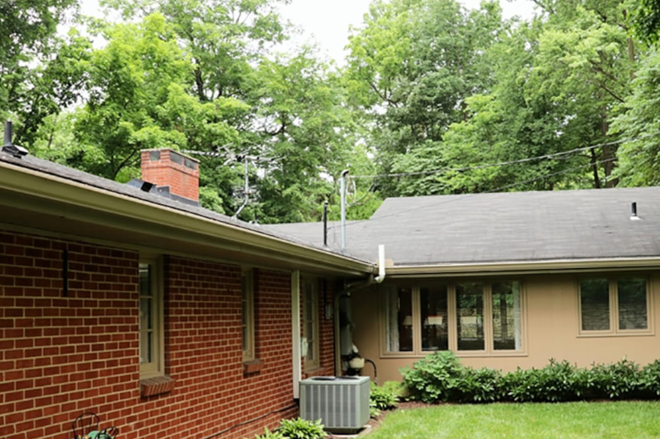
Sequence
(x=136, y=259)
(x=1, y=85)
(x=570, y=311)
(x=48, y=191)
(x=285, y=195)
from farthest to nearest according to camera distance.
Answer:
1. (x=285, y=195)
2. (x=1, y=85)
3. (x=570, y=311)
4. (x=136, y=259)
5. (x=48, y=191)

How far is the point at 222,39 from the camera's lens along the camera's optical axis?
27.3 m

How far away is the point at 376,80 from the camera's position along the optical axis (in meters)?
34.7

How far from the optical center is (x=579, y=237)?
1261cm

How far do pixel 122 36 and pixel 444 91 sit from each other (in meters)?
15.0

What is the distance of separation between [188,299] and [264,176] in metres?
19.4

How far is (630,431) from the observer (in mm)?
8281

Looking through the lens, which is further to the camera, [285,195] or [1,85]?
[285,195]

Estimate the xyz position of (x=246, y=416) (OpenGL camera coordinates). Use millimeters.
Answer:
(-948, -2257, -8012)

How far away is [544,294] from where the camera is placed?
1207cm

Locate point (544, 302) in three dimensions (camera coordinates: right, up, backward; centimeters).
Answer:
(378, -146, -1206)

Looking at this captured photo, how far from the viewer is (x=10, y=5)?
62.2 ft

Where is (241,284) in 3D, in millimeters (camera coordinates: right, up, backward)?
(-1036, -773, -8344)

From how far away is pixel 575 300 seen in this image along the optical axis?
11932 mm

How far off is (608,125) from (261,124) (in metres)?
13.5

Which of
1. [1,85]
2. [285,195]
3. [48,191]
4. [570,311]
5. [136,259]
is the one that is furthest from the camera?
[285,195]

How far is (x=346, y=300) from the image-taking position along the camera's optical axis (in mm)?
11974

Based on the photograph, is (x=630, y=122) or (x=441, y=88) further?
(x=441, y=88)

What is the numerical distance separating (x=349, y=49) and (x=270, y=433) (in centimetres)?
2805

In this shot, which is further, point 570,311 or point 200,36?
point 200,36

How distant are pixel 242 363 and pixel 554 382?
5736mm

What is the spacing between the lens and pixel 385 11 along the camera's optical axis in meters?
36.3

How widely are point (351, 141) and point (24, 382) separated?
83.4ft
